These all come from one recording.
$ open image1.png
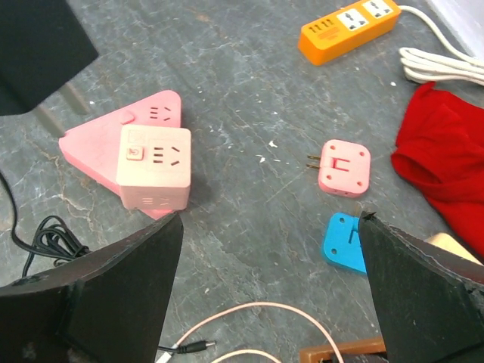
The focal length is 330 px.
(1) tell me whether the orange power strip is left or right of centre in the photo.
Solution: right
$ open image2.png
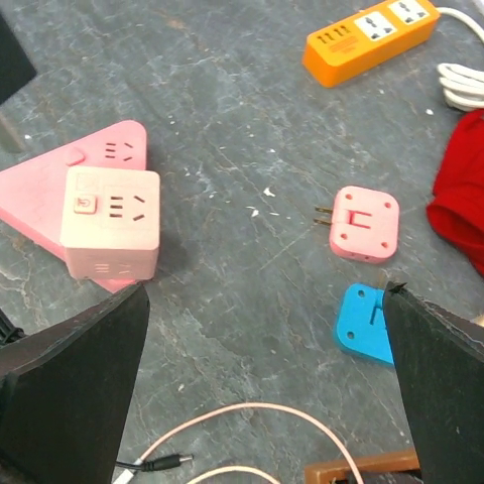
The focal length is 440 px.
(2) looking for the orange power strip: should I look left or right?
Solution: right
